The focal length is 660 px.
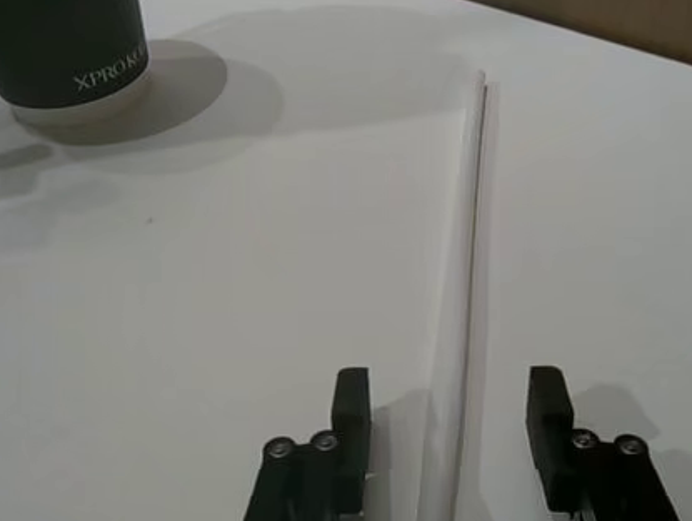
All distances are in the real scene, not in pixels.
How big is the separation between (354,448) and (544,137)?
16.8cm

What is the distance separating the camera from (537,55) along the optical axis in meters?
0.31

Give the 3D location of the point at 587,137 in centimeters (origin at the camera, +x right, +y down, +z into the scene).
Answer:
(10.1, -5.1, 26.6)

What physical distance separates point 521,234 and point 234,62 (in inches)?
6.98

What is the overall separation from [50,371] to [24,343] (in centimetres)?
1.6

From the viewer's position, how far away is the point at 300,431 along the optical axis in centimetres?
18.1

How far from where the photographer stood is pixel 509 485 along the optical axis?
16.5cm

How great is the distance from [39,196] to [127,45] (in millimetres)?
73

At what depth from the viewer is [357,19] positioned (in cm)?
35.4

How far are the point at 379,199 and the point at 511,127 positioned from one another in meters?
0.07

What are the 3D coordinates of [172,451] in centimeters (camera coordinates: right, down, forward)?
(-4.6, 5.1, 18.1)

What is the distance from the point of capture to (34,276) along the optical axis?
0.23m

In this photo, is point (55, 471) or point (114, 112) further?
point (114, 112)

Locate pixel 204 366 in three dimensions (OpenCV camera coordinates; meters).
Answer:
(-0.042, 0.031, 0.199)

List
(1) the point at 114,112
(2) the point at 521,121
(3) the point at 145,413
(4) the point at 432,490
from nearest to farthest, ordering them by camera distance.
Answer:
1. (4) the point at 432,490
2. (3) the point at 145,413
3. (2) the point at 521,121
4. (1) the point at 114,112

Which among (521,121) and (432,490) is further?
(521,121)

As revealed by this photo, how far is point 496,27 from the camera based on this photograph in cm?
33.7

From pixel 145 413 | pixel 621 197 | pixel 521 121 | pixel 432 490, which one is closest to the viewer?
pixel 432 490

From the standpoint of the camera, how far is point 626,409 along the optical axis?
177mm

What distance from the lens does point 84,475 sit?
178mm

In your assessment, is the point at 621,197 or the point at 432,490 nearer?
the point at 432,490

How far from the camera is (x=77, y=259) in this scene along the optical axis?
235 millimetres

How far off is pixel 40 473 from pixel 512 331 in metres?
0.14
